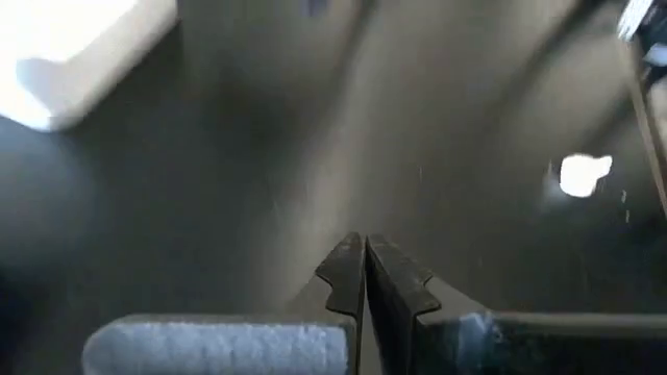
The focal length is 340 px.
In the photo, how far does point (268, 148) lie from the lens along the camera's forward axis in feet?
1.001

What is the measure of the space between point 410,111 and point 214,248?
0.238m

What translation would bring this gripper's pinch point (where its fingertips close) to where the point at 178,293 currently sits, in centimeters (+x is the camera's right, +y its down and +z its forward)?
(-12.3, 5.5, 13.1)

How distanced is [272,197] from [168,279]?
3.92 inches

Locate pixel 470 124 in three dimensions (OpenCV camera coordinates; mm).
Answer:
(149, -73, 371)

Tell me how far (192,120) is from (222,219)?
0.098 m

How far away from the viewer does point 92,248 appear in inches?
9.46

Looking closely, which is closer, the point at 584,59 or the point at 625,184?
the point at 625,184

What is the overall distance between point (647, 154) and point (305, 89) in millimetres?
428

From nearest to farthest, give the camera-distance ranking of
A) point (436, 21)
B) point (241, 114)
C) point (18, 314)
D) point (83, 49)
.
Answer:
point (18, 314)
point (83, 49)
point (241, 114)
point (436, 21)

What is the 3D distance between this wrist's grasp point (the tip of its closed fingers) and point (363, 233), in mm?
182

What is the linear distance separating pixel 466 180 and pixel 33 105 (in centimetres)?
36.4

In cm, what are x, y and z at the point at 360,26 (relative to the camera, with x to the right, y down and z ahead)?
(2.9, -19.5, 40.0)

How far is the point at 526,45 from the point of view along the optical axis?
45.6cm

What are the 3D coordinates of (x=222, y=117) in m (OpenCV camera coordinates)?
(-0.104, -0.067, 0.308)

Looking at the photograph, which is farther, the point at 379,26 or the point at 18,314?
the point at 379,26

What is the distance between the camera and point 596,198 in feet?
1.202

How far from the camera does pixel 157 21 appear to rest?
30.3 cm

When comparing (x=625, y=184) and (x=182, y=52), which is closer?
(x=182, y=52)

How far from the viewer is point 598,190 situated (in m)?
0.372

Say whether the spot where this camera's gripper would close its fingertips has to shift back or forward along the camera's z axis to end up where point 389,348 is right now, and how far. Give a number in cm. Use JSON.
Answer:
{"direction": "back", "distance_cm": 3.4}

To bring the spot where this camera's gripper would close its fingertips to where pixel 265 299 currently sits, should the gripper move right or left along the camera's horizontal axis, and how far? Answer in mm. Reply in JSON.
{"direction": "left", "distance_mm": 63}

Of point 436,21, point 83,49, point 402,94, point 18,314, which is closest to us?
point 18,314

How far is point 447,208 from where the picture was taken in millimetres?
319

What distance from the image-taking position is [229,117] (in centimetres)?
31.0

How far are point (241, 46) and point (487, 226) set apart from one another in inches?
12.01

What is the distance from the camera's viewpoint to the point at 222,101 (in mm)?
315
